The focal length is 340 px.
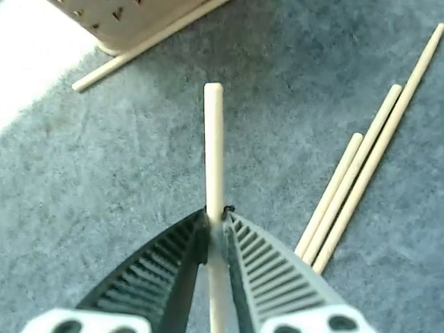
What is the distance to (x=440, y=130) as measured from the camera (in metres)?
0.196

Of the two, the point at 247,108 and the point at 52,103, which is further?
the point at 52,103

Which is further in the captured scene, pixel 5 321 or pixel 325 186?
pixel 5 321

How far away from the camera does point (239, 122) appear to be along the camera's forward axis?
0.218 m

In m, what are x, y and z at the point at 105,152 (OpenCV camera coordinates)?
(-0.079, -0.010, 0.234)

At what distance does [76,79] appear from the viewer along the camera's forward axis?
24.1 centimetres

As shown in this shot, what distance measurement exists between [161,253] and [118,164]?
13.9 centimetres

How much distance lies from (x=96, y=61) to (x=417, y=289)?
24.8 cm

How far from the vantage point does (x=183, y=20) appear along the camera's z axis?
22.5 cm

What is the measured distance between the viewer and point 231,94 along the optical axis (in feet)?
0.721

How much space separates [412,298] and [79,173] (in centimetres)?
22.1

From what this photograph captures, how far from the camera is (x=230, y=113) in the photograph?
219 mm

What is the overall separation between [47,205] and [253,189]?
144 millimetres

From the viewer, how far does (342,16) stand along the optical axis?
0.687 feet

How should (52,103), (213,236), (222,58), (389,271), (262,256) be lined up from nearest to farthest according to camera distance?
(262,256) < (213,236) < (389,271) < (222,58) < (52,103)

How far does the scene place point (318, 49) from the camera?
211mm

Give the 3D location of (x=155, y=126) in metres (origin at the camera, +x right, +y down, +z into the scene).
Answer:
(-0.044, -0.026, 0.228)
